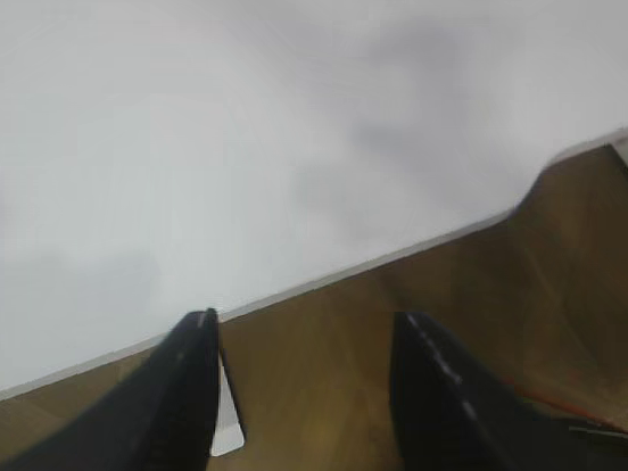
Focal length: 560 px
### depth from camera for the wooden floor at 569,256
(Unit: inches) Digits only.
46.5

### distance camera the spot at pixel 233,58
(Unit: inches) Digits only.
14.3

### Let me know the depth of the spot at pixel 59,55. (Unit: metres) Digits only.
0.360

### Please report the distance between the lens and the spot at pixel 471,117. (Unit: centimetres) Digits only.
34.7

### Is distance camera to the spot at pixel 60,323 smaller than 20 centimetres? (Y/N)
N

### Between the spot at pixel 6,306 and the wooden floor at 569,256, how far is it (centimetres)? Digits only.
112.3

